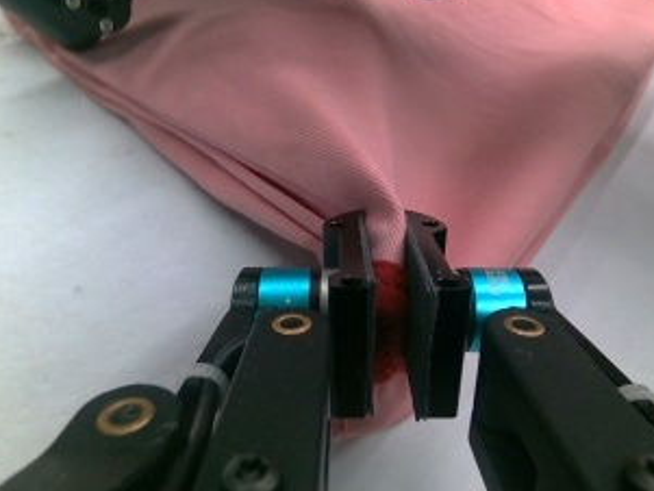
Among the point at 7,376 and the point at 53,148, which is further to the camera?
the point at 53,148

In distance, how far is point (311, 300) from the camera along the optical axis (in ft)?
0.263

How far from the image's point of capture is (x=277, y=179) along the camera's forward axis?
11.1 centimetres

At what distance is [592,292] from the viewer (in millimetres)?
153

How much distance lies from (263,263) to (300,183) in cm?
2.2

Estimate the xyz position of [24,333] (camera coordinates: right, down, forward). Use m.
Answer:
(-0.062, 0.018, 0.098)

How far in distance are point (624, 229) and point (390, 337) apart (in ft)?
0.449

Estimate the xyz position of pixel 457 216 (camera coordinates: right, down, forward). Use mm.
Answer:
(41, -9, 147)

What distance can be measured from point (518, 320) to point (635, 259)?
12.8 centimetres

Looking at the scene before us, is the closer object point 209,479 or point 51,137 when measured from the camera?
point 209,479

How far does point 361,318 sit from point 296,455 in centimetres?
3.1

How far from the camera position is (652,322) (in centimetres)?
15.3

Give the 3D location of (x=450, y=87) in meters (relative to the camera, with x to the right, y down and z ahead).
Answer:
(0.049, -0.062, 0.185)

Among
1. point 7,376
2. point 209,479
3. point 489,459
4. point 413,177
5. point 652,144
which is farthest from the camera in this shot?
point 652,144

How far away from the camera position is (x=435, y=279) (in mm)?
78

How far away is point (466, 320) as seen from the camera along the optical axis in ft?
0.251

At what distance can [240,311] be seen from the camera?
80 mm

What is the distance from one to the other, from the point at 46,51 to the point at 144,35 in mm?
30

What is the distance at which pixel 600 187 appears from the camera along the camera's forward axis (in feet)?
0.621

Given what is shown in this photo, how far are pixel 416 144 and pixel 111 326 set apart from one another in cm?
11.1

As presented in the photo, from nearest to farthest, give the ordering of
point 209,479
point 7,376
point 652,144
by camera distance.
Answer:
point 209,479, point 7,376, point 652,144

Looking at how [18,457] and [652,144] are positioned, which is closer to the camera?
[18,457]

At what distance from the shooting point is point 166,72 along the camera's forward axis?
0.130 metres
